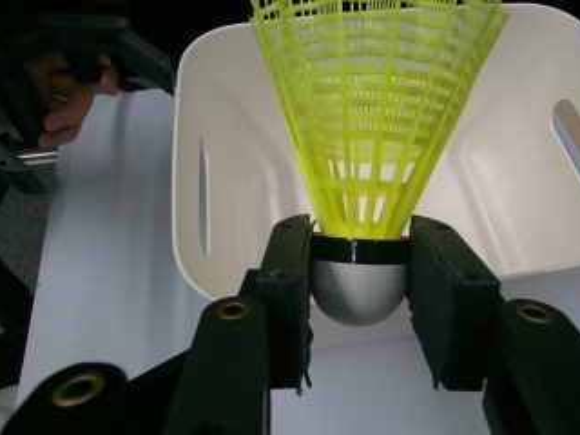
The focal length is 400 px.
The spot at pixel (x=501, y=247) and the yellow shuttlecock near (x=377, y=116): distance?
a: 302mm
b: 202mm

a: 302mm

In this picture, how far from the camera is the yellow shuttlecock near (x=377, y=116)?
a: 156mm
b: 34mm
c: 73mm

c: 73mm

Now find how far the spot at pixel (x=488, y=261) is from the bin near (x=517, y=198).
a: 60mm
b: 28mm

a: 60mm

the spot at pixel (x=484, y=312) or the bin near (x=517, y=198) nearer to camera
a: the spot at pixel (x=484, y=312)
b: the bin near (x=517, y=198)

a: the spot at pixel (x=484, y=312)

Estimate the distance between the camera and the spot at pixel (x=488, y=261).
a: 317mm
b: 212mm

a: 317mm

